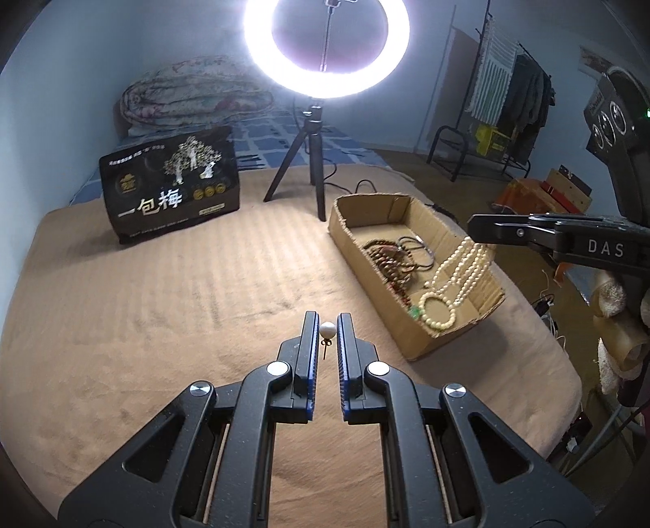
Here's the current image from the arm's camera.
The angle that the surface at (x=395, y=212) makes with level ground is 85 deg.
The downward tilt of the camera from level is 43 deg.
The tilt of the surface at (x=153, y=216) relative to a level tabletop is 88 deg.
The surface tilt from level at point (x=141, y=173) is 66 deg.
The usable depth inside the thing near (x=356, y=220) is 57 millimetres.
